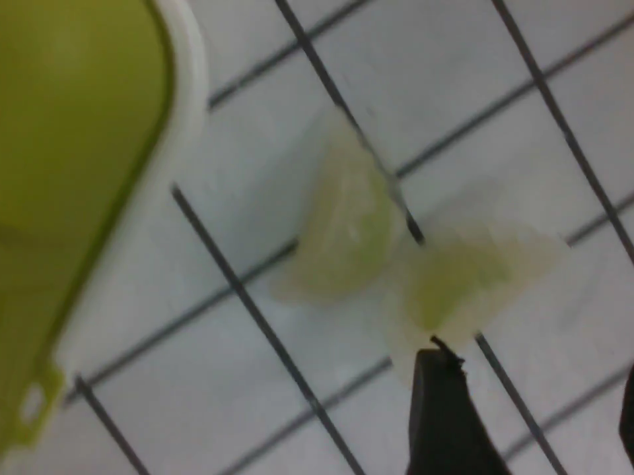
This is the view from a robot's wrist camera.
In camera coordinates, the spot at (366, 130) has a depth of 16 centimetres.
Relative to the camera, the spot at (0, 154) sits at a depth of 15 centimetres.
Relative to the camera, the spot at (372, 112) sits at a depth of 16 centimetres.
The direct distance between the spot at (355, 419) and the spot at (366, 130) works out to 8 centimetres.
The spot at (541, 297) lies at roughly 17 centimetres from the camera.
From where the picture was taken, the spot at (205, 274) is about 16 centimetres away.
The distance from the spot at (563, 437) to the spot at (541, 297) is 4 centimetres.
